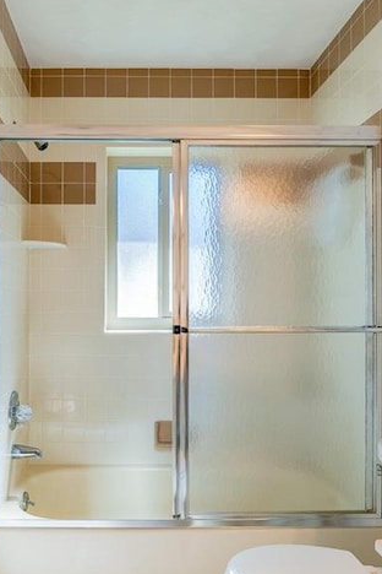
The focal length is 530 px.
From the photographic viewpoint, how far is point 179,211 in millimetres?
1996

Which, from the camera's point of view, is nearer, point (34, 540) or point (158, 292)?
point (34, 540)

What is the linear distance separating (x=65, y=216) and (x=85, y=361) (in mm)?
731

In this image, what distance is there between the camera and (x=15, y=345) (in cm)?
225

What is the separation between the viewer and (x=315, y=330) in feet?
6.75

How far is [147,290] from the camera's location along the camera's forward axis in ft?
9.02

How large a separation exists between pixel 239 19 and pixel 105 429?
6.38 ft

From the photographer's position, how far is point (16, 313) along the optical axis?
2.29 metres

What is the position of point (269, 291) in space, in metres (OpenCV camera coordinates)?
(0.29, 0.02, 2.05)

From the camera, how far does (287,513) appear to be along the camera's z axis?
6.59 ft

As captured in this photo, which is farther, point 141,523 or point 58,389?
point 58,389

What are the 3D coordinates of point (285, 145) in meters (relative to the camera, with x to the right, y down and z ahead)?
(0.34, -0.53, 2.06)

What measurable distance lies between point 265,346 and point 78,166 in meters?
1.28

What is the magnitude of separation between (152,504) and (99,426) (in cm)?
45

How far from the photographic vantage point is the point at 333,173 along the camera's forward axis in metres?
2.09

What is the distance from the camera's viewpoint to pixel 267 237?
2.05m

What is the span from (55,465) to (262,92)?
2129mm

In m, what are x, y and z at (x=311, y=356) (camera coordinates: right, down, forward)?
(0.45, 0.27, 2.08)

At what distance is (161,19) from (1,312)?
4.48ft

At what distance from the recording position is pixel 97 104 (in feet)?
8.69
